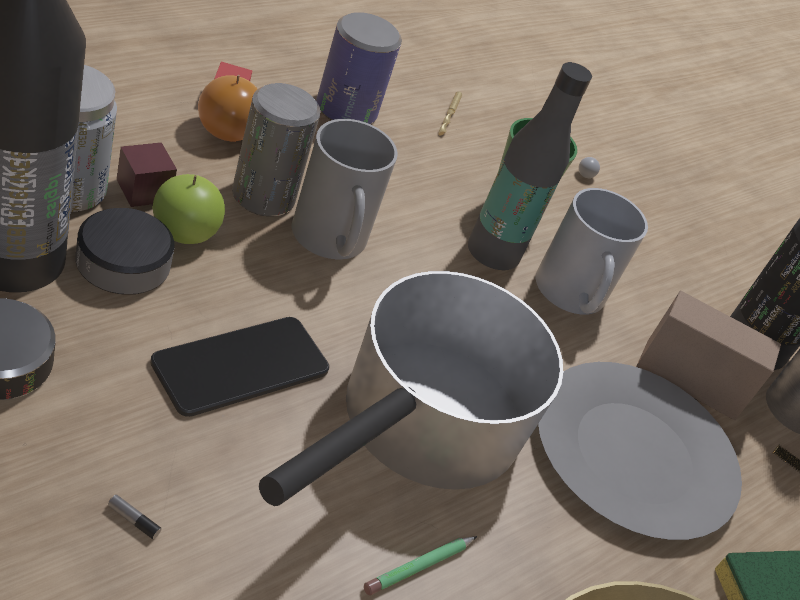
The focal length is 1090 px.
1. depth of the block located at x=143, y=172
I need it in m.
1.030
2. depth of the pot located at x=453, y=368
I need it in m.
1.016
3. depth of point x=569, y=191
I need it in m.
1.280
4. depth of the bottle located at x=529, y=175
I need it in m.
1.057
5. depth of the ball located at x=589, y=167
I need it in m.
1.291
6. depth of point x=453, y=338
I need it in m.
1.023
7. Compute the depth of point x=631, y=371 in camera coordinates. I need it in m.
1.068
8. Which has more distance from the camera: point x=415, y=343 or point x=70, y=109?
point x=415, y=343
